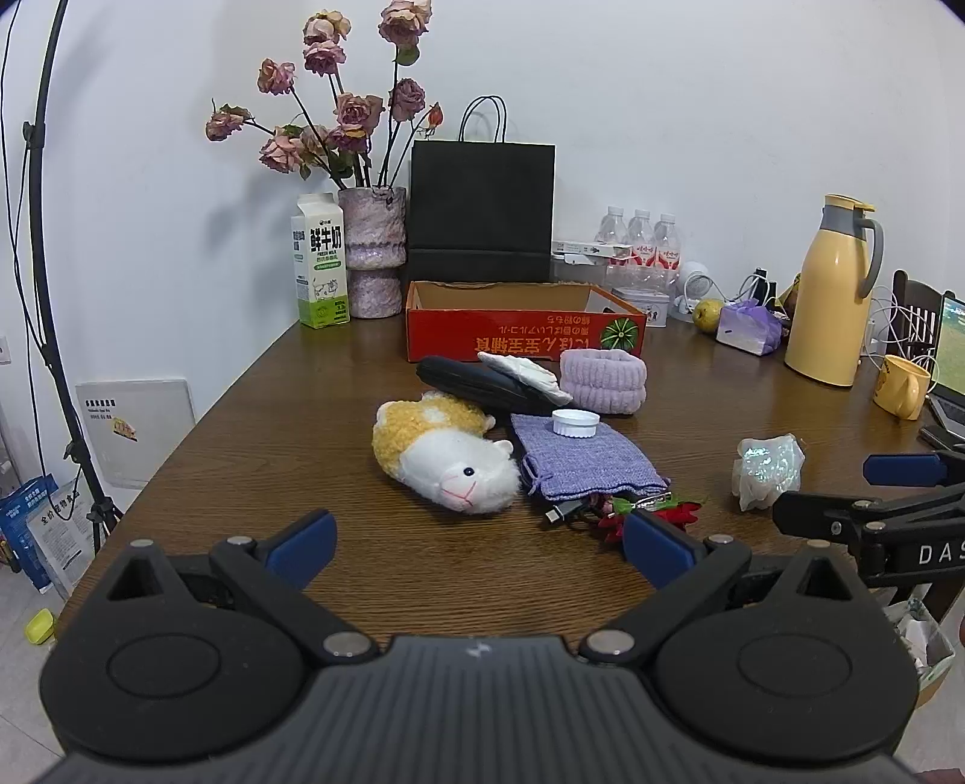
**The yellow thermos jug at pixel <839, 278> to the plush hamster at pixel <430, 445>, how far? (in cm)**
66.8 centimeters.

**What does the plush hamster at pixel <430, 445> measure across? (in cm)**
11.0 centimeters.

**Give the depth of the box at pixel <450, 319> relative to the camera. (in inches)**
22.0 inches.

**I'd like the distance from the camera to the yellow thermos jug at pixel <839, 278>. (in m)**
0.516 meters.

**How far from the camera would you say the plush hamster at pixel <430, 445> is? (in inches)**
11.8 inches.

